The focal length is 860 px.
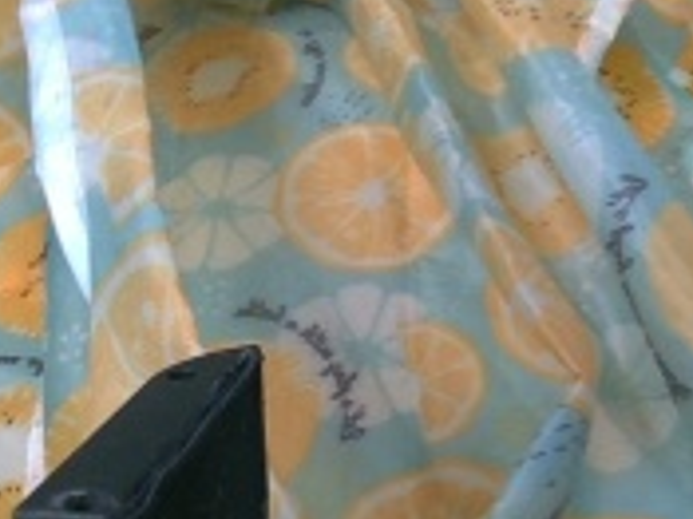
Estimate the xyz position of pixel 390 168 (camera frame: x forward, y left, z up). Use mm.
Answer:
(251, -13, 26)

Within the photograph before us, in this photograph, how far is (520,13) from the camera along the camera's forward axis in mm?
206

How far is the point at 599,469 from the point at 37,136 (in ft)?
0.39

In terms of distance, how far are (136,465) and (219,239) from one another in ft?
0.57

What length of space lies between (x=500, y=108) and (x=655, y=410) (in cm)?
10.4

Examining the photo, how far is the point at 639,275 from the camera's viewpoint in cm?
16.7

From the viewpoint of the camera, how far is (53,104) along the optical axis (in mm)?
157

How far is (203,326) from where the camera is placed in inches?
9.01

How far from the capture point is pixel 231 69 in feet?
0.93

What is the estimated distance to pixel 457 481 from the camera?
195 millimetres

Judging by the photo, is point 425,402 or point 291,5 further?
point 291,5

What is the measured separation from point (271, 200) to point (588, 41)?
0.10 metres

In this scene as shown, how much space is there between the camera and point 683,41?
0.26 m

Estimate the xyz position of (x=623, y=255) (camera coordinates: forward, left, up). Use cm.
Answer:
(17.1, -5.7, 0.1)

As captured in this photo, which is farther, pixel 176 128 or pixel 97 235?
pixel 176 128

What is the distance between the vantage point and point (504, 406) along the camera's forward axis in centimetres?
20.3

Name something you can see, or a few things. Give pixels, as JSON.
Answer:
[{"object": "bag", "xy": [429, 200]}]
